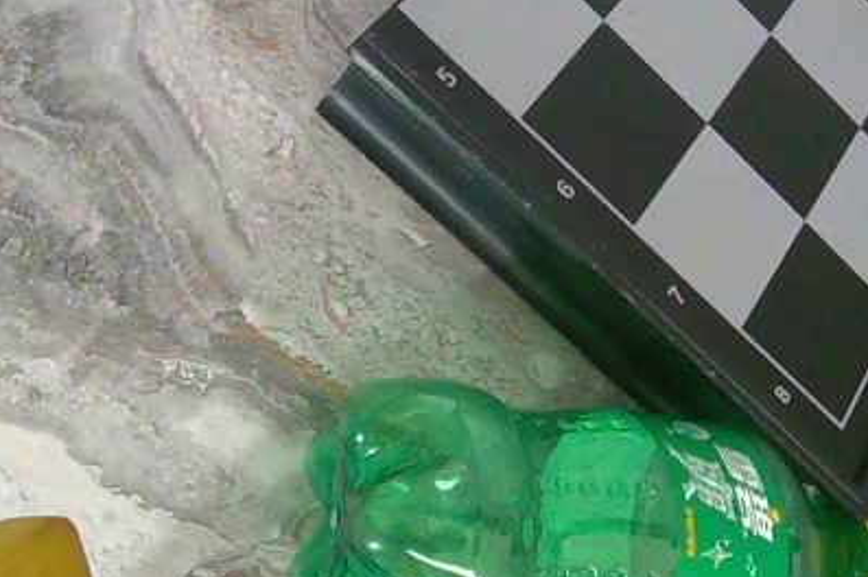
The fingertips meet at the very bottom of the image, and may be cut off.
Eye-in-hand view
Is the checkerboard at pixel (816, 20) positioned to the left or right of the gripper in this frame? right
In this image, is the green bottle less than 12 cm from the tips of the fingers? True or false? True
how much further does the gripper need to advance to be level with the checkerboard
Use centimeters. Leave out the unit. 19.3
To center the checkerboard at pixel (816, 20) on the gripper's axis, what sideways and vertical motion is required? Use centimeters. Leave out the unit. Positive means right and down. 9.2, -2.0
